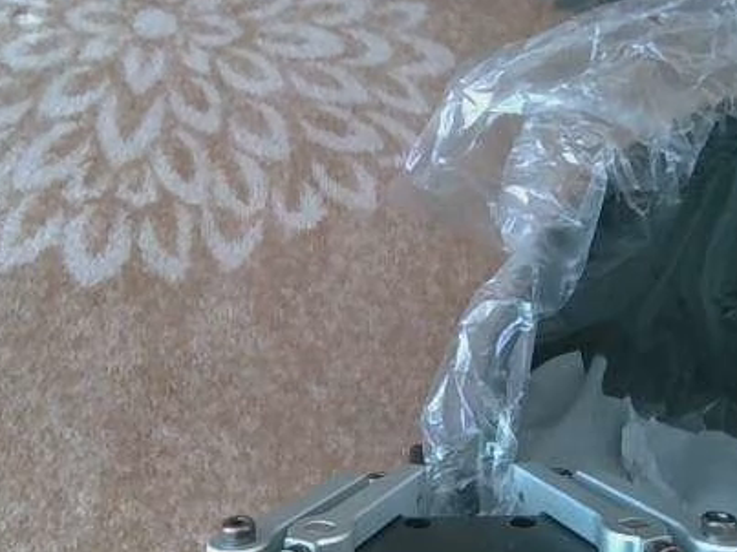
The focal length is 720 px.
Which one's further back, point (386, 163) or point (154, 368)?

Point (386, 163), I'd say.

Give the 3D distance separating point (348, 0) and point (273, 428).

~36.1 centimeters

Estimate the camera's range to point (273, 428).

Somewhere near 42.7 centimeters.

